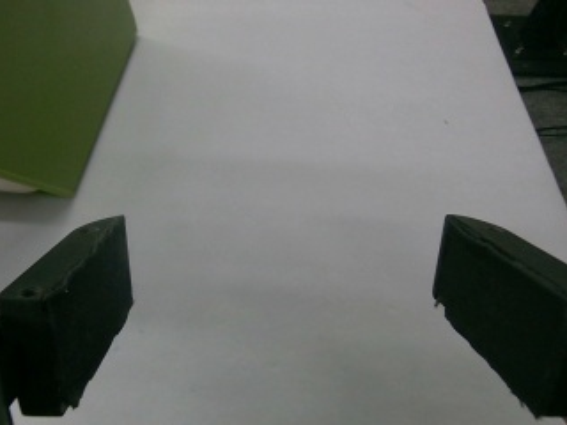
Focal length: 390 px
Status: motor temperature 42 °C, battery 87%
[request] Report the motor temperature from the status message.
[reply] 42 °C
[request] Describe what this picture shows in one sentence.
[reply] Two dark gripper fingers are held open over a mostly bare white surface, with a green box-like object at the upper left and dark equipment and cables at the upper right.
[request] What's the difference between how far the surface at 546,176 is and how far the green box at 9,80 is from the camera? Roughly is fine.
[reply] ~0.06 m
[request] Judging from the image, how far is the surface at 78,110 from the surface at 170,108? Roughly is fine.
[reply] ~0.05 m
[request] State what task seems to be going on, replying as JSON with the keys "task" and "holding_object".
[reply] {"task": "unclear; the gripper is open with nothing between its fingers", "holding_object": false}
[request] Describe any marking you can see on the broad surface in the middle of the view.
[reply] It is mostly plain, with a tiny dark speck toward the upper right.
